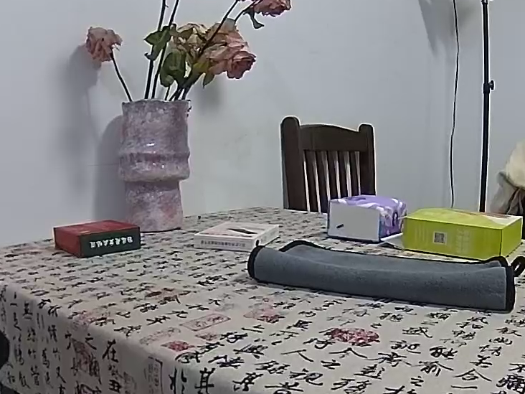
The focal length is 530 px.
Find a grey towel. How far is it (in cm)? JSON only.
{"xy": [483, 285], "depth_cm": 50.7}
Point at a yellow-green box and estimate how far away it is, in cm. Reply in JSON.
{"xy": [436, 230], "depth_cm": 77.9}
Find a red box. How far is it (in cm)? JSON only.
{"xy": [85, 240], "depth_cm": 72.7}
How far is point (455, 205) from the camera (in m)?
2.067
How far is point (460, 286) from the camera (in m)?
0.516
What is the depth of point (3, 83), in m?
0.774
